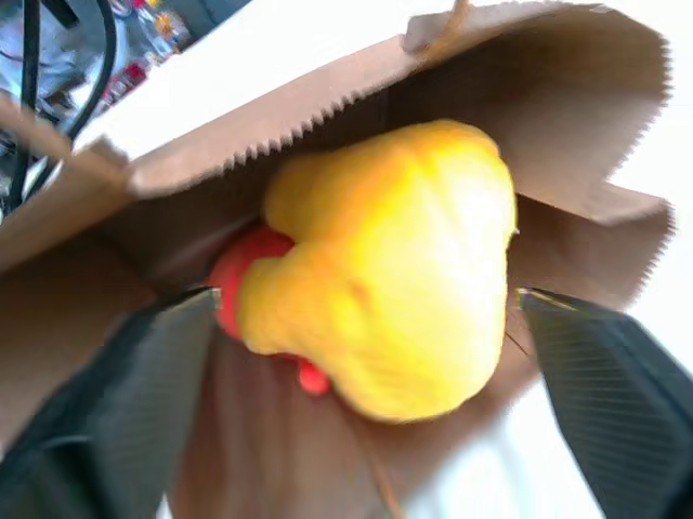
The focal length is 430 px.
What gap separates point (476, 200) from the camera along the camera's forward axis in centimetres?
11.4

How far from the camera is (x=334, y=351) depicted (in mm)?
117

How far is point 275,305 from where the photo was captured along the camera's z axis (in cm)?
13.2

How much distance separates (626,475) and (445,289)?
0.05 m

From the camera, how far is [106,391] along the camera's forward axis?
0.06 meters

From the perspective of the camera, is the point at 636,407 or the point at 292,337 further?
the point at 292,337

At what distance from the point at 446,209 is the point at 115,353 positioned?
0.269ft

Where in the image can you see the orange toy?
(239,277)

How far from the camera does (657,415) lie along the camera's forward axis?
5.9cm

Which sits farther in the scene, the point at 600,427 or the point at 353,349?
the point at 353,349

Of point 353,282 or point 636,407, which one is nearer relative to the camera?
point 636,407

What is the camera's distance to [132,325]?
0.239 feet

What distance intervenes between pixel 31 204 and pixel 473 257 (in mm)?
99

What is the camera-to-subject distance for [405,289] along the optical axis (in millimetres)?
108

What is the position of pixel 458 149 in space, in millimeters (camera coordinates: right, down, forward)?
(33, -30, 119)

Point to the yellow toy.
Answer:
(396,277)

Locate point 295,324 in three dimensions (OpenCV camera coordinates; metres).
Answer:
(-0.013, 0.020, 0.125)

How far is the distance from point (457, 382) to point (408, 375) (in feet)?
0.04

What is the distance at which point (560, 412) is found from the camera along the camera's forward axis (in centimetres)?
8.4
